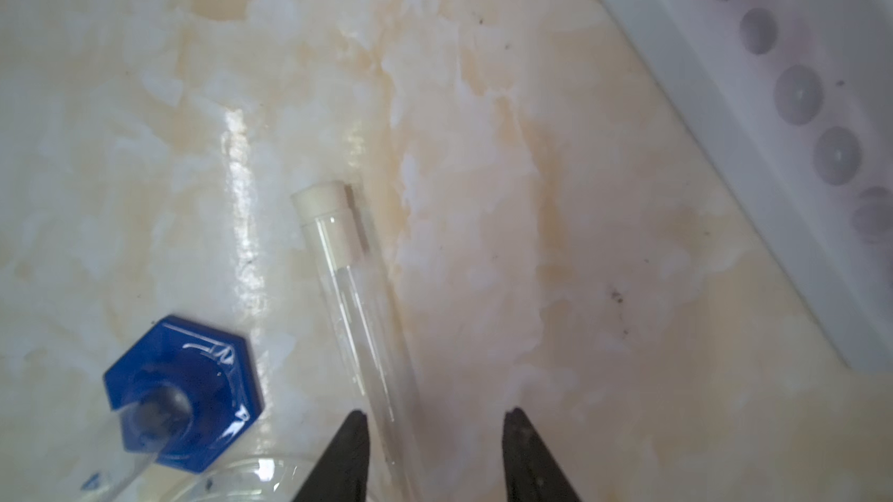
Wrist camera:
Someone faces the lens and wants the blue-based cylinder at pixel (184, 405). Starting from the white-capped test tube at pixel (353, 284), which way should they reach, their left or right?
Right.
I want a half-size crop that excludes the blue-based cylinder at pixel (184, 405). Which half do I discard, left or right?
Left.
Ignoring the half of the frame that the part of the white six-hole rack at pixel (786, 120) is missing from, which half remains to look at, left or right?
Right.
